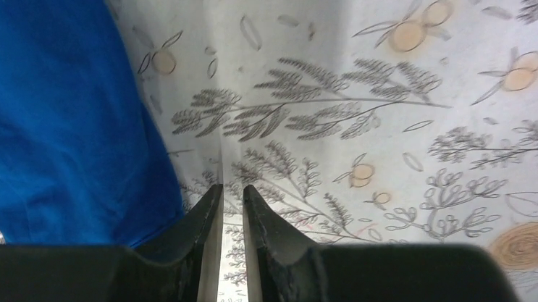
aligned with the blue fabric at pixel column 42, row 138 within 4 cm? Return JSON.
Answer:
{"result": false}
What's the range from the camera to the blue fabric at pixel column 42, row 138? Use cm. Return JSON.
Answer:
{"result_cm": 12.2}
